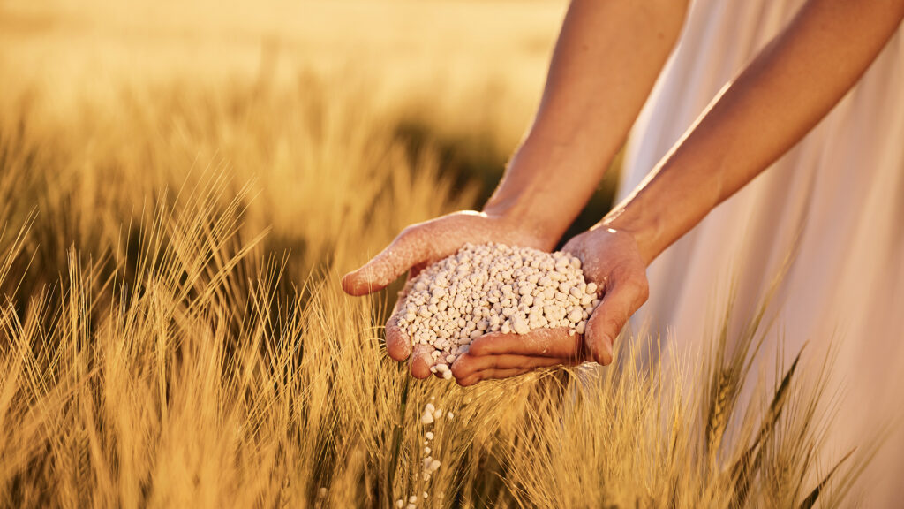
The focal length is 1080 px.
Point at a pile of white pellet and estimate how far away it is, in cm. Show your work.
Pixel: (493, 297)
Edges: (398, 317), (595, 284)
Size in the image = √((595 - 398)² + (317 - 284)²) = 200 px
True size ≈ 15.0 cm
Distance from the camera = focal length × true size / size in the image = 1080 × 15.0 / 200 = 81.0 cm
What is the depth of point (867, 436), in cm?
90.1
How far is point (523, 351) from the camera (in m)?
0.755
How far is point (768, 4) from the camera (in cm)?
104.7
